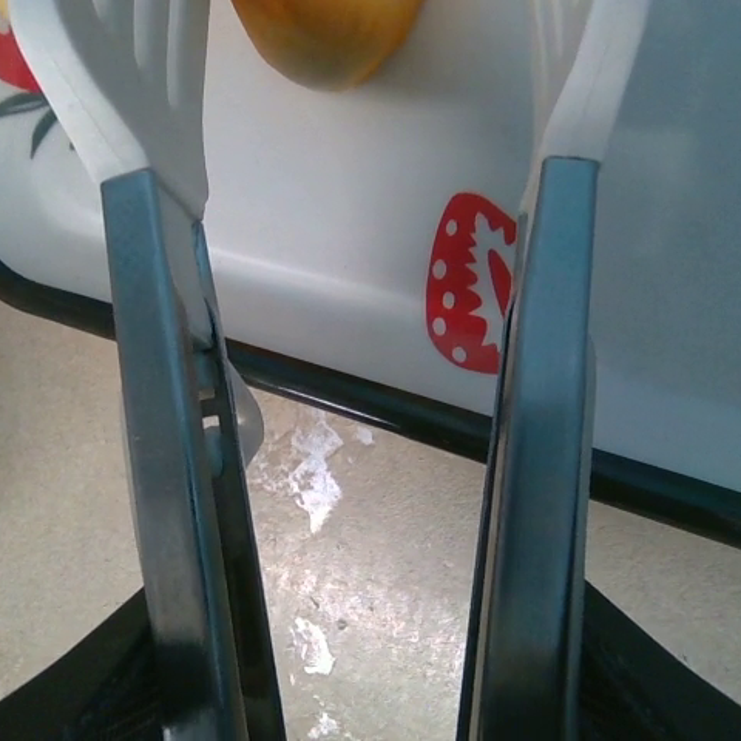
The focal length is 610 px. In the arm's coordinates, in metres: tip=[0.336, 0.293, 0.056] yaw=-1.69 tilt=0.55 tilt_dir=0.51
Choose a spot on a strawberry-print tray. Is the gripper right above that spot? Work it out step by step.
Strawberry-print tray: pixel (362, 212)
Spot straight below the gripper: (366, 573)
Error right in the picture ≈ -0.016 m
Error up in the picture ≈ 0.066 m
Picture right, in the arm's axes = (cos(yaw), sin(yaw)) = (cos(-1.69), sin(-1.69)) = (-0.119, -0.993)
Picture up, in the arm's axes = (-sin(yaw), cos(yaw)) = (0.993, -0.119)
Move = error right * picture right + error up * picture up = -0.016 * (-0.119, -0.993) + 0.066 * (0.993, -0.119) = (0.067, 0.008) m
Goal = tip + move = (0.336, 0.293) + (0.067, 0.008) = (0.403, 0.301) m
Distance to move = sqrt(0.067^2 + 0.008^2) = 0.067 m
Lined up (within 0.02 m)? 0.067 >= 0.02, so no
